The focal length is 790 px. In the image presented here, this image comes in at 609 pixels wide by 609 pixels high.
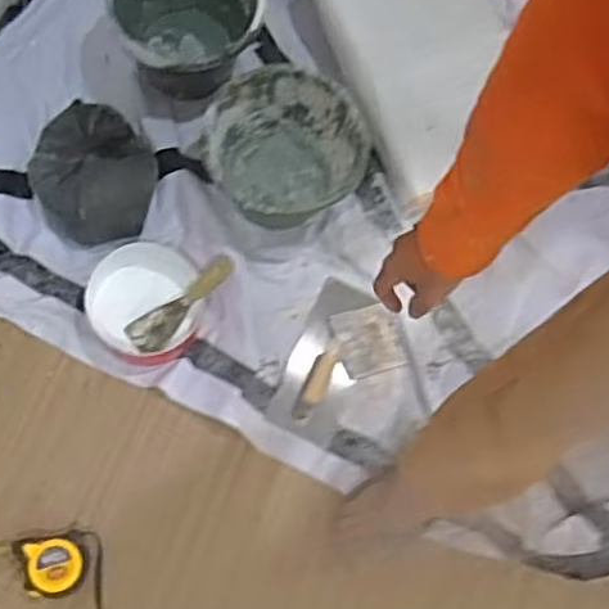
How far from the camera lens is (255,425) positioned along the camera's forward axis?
3.938 feet

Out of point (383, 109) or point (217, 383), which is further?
point (383, 109)

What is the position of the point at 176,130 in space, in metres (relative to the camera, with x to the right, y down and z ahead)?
(-0.218, -0.296, 1.342)

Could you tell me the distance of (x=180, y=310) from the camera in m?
1.211

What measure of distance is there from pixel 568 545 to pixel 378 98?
785 mm

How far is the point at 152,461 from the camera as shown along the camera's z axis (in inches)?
45.57

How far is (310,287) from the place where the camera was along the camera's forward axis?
4.225ft

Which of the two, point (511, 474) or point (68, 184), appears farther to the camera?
point (68, 184)

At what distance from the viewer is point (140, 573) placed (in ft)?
3.669

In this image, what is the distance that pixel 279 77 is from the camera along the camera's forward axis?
124.0 centimetres

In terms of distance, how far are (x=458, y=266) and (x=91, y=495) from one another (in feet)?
2.250

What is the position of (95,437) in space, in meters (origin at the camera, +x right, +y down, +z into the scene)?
(-0.312, 0.199, 1.164)

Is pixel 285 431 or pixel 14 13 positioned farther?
pixel 14 13

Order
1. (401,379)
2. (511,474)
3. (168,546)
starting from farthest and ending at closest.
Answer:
(401,379) → (168,546) → (511,474)

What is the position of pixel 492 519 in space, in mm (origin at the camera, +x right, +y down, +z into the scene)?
(282, 323, 1187)

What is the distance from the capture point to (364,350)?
126.8 cm

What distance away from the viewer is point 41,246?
1.251 metres

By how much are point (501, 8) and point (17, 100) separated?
2.865 ft

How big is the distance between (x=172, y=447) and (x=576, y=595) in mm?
664

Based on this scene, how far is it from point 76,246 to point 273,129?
0.379 metres

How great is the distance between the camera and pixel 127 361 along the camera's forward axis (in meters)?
1.195

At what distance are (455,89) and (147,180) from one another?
1.833 feet

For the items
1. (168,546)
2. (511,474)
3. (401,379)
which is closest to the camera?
(511,474)
